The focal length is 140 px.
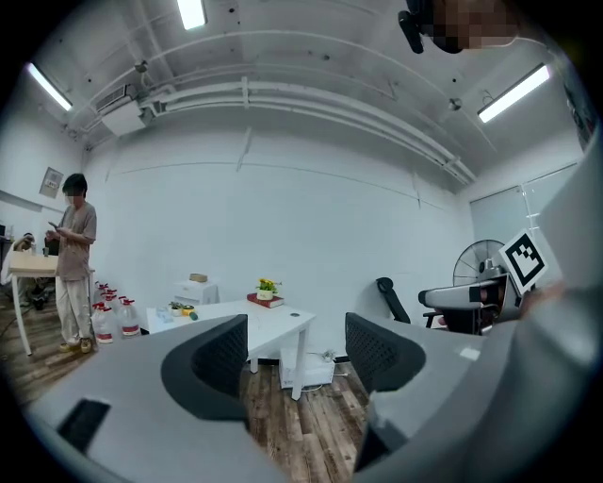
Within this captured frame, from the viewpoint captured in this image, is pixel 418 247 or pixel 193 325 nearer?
pixel 193 325

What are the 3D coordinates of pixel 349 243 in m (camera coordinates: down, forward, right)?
(0.009, 1.544, 0.528)

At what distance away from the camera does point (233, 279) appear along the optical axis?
1.322 m

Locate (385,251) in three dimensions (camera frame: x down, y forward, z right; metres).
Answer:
(0.103, 1.610, 1.036)

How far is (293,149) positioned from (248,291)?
1.725 m

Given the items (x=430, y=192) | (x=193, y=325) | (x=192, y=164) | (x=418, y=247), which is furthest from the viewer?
(x=430, y=192)

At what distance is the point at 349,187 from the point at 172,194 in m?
2.136

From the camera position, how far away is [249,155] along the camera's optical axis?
1.505 m

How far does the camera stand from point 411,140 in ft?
4.726

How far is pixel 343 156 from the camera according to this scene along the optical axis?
170.3 cm

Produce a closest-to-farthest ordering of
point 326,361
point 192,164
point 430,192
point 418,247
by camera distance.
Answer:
point 326,361
point 192,164
point 418,247
point 430,192

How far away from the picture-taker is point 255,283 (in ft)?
4.437

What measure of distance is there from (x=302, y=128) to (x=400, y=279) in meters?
2.421

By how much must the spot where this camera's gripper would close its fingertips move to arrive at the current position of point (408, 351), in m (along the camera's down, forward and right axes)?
(-0.011, -0.070, 0.034)

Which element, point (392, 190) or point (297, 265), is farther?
point (392, 190)

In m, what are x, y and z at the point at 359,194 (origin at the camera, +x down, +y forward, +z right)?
(-0.598, 1.650, 0.716)

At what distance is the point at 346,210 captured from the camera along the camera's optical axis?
1.591 metres

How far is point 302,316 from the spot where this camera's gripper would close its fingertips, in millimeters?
935

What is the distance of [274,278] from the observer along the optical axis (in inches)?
54.52

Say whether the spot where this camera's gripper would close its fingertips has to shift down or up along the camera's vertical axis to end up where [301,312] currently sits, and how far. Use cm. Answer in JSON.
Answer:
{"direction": "down", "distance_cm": 46.8}

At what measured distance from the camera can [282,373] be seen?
0.973 m

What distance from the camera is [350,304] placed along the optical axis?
146.9 cm

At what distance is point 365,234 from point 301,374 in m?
1.510

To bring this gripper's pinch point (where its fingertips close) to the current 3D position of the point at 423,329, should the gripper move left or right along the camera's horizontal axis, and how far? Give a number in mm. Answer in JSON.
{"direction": "right", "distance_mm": 50}

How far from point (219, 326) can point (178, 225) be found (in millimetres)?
1802

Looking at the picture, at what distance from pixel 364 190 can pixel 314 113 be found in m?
1.115

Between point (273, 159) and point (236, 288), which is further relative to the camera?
point (273, 159)
